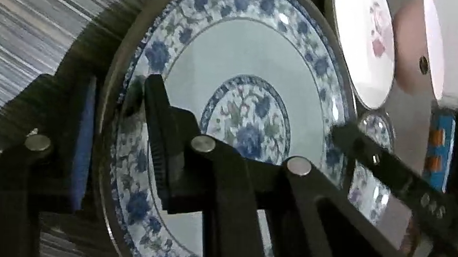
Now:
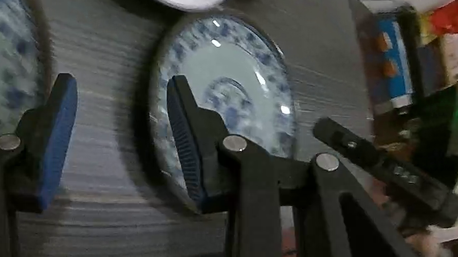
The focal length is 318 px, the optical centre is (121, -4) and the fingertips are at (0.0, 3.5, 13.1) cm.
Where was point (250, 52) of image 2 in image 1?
[379, 142]
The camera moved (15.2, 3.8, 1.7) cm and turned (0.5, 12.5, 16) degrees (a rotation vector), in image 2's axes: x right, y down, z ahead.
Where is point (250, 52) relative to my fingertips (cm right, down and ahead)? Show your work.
Same point in image 1: (379, 142)
Lens distortion: too large to triangulate
Depth: about 30.5 cm
Right of the camera: about 13.3 cm
Down from the camera: about 5.7 cm
Offset = (right, down, depth) - fingertips = (13.3, 5.7, 30.5) - (0.0, 3.5, 13.1) = (13.3, 2.2, 17.4) cm
Between the fingers? no
